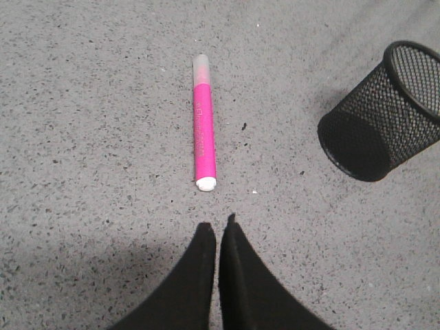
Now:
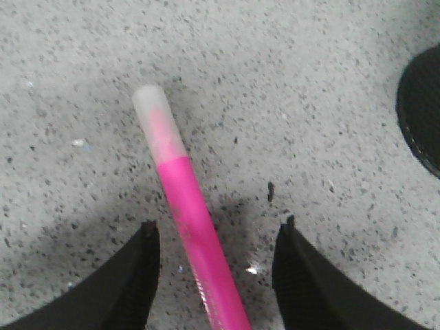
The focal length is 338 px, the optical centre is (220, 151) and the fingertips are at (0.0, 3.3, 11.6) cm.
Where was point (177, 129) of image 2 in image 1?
[209, 79]
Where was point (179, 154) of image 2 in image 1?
[207, 84]
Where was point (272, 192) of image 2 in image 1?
[244, 127]
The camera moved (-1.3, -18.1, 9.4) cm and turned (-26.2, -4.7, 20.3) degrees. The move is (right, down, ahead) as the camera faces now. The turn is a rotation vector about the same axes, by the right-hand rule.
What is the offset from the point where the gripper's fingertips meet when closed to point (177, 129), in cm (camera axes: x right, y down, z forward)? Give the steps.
In image 1: (209, 79)
Lens distortion: small
With the camera's turn undone = (209, 79) rotated by (26.2, 4.7, -20.3) degrees = (175, -105)
Disparity in y = -105 - 129 = -234 px
Pixels from centre = -105 - 151 = -256 px
Depth = (focal length * move down - pixels from centre * move ahead) / disparity = (338 * (-18.1) - (-256) * 9.4) / (-234) = (-6117.8 - (-2406.4)) / (-234) = -3711.4 / (-234) = 15.9 cm
Right of the camera = (x - centre x) * depth / focal length = (177 - 220) * 15.9 / 338 = -2.0 cm
Down from the camera = (y - centre y) * depth / focal length = (129 - 151) * 15.9 / 338 = -1.0 cm
From the fingertips = (right, down, depth) - fingertips = (-2.0, -1.0, 15.9) - (0.0, 3.3, 11.6) = (-2.0, -4.3, 4.3) cm
Would closing now pinch that exact spot? no
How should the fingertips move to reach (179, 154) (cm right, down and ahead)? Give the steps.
In image 1: (207, 84)
Lens distortion: small
With the camera's turn undone = (207, 84) rotated by (26.2, 4.7, -20.3) degrees = (176, -97)
Disparity in y = -97 - 154 = -251 px
Pixels from centre = -97 - 151 = -248 px
Depth = (focal length * move down - pixels from centre * move ahead) / disparity = (338 * (-18.1) - (-248) * 9.4) / (-251) = (-6117.8 - (-2331.2)) / (-251) = -3786.6 / (-251) = 15.1 cm
Right of the camera = (x - centre x) * depth / focal length = (179 - 220) * 15.1 / 338 = -1.8 cm
Down from the camera = (y - centre y) * depth / focal length = (154 - 151) * 15.1 / 338 = 0.1 cm
From the fingertips = (right, down, depth) - fingertips = (-1.8, 0.1, 15.1) - (0.0, 3.3, 11.6) = (-1.8, -3.2, 3.5) cm
Would closing now pinch that exact spot? no
